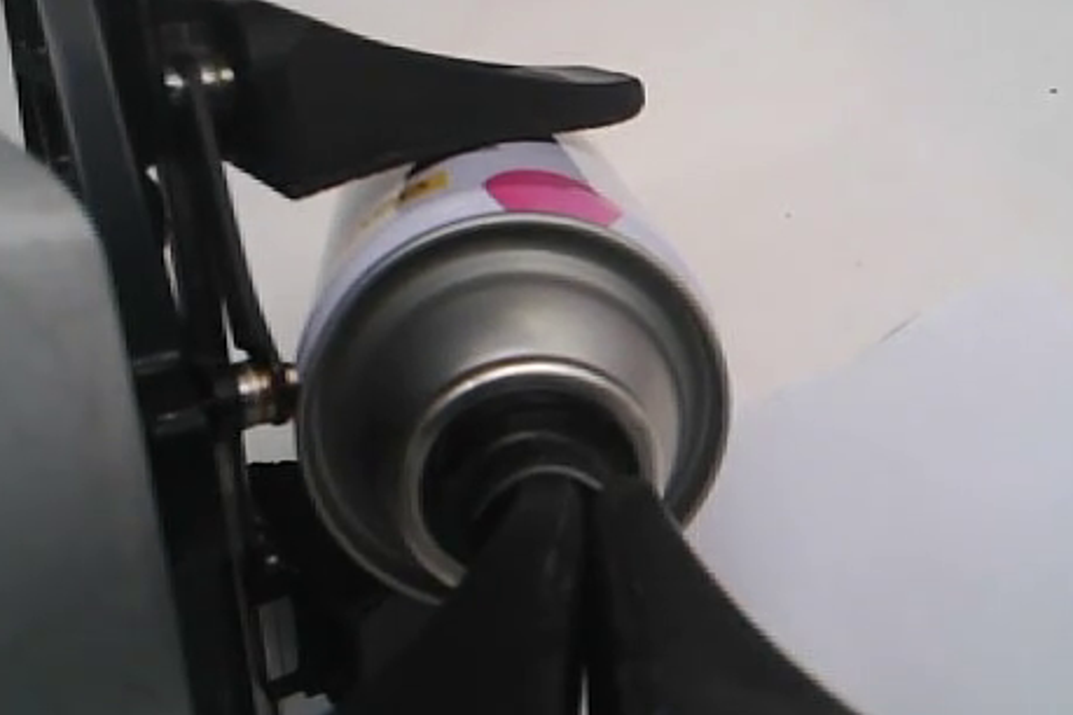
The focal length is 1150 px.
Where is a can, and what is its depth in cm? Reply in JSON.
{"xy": [510, 330], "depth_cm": 13.1}
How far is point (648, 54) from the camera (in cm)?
40.6
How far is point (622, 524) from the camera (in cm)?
10.3
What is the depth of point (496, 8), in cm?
46.0
